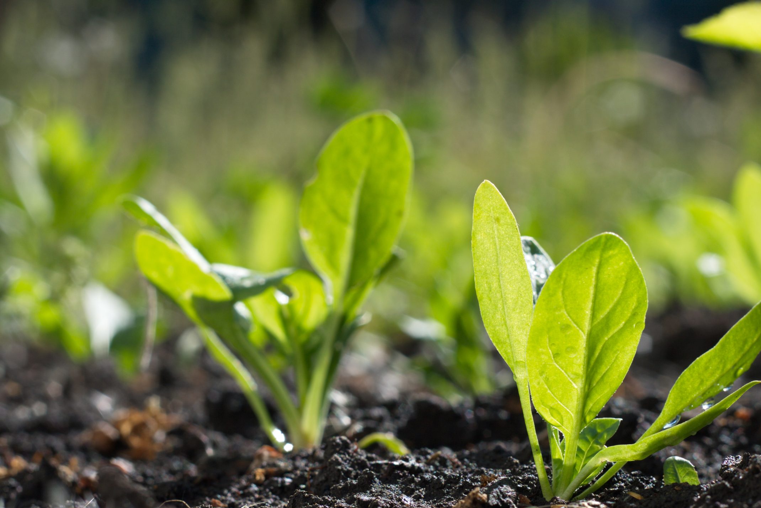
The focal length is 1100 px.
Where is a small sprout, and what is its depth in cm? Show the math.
Location: (294, 295)
Edges: (228, 372), (400, 123)
Apparent span = √((400 - 228)² + (372 - 123)²) = 303 px
Physical span ≈ 8.3 cm
Distance = focal length × physical span / apparent span = 1100 × 8.3 / 303 = 30.1 cm
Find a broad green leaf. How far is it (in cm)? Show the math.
Location: (584, 331)
Edges: (559, 428), (613, 235)
Apparent span = √((613 - 559)² + (428 - 235)²) = 200 px
Physical span ≈ 4.3 cm
Distance = focal length × physical span / apparent span = 1100 × 4.3 / 200 = 23.6 cm
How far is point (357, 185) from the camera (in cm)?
30.0
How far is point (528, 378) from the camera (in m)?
0.245
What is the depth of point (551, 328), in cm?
23.6
